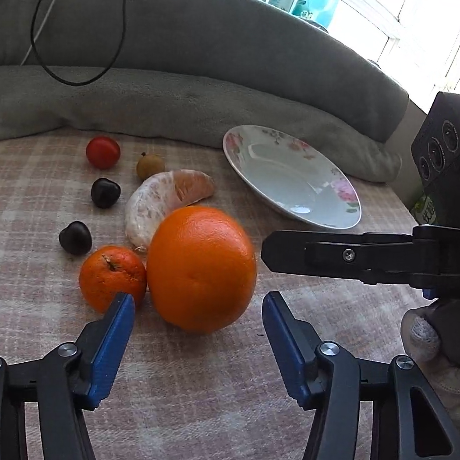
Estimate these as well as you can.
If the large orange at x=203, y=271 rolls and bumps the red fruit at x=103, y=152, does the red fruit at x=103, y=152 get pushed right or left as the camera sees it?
left
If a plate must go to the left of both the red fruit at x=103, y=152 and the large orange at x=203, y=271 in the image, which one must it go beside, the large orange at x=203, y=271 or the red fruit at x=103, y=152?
the red fruit
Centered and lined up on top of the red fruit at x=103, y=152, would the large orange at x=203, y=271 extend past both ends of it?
yes
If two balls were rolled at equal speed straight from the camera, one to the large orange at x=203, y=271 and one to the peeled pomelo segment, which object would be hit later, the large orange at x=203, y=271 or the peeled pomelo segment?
the peeled pomelo segment
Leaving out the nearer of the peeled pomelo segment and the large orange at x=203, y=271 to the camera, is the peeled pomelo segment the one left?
yes
